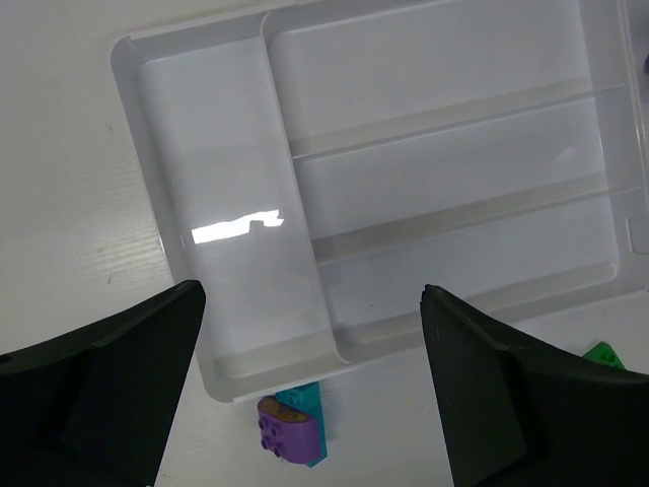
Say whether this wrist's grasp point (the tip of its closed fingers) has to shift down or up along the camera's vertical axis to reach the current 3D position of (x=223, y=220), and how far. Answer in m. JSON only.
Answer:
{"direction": "up", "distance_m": 0.038}

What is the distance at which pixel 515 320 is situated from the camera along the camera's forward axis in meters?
0.34

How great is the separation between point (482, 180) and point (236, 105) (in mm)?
208

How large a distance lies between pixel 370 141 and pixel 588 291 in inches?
9.05

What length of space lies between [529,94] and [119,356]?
1.161 feet

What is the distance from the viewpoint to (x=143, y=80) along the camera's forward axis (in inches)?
12.01

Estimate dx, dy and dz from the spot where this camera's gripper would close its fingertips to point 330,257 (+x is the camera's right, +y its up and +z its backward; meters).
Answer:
(0.011, 0.008, -0.177)

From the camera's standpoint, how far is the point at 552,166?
333 millimetres

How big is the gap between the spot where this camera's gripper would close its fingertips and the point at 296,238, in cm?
17.8

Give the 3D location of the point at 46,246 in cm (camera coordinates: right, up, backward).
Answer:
(-22.1, 0.1, -31.3)

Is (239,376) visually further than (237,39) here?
Yes

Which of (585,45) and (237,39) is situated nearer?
(237,39)

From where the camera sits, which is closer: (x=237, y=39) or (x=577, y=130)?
(x=237, y=39)

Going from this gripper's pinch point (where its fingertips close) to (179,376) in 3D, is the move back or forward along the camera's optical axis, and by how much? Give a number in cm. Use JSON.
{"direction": "back", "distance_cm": 2.1}

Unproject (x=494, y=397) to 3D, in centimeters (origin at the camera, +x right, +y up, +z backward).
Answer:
(3.7, -3.2, -8.5)

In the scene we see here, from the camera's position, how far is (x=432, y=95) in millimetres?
321

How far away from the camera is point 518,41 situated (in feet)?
1.06

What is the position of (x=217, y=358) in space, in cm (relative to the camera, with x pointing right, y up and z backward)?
(-8.8, -9.2, -32.9)

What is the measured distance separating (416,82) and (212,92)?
0.16 metres

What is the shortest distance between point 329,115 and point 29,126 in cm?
23.1

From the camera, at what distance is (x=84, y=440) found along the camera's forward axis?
79 mm

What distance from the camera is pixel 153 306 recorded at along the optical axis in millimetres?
114

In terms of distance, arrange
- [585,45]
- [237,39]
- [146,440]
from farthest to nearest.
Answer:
1. [585,45]
2. [237,39]
3. [146,440]

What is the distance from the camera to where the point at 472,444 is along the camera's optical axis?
0.321 feet

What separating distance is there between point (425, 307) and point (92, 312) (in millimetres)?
286

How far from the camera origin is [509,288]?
0.34 metres

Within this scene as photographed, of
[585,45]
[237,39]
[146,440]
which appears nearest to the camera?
[146,440]
